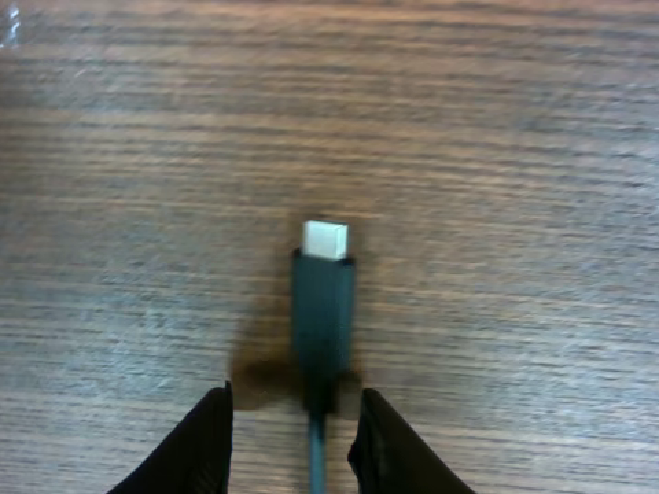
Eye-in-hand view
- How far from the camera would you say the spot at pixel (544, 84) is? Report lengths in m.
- Approx. 0.077 meters.
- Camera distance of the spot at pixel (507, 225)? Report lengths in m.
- Approx. 0.086 meters.
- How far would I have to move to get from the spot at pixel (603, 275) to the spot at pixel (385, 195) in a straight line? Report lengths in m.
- Approx. 0.045 meters.
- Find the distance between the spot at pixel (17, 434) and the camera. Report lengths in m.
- Approx. 0.102 meters.
